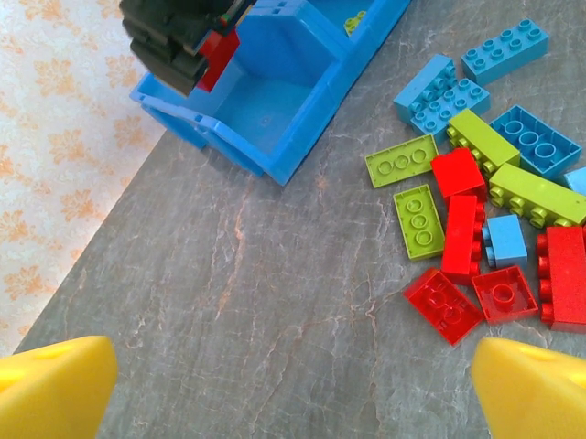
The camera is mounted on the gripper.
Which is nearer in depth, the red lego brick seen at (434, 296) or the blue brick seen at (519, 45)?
The red lego brick.

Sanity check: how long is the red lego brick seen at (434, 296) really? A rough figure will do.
2 inches.

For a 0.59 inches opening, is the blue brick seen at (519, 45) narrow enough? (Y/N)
N.

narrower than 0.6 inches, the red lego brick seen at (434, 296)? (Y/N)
N.

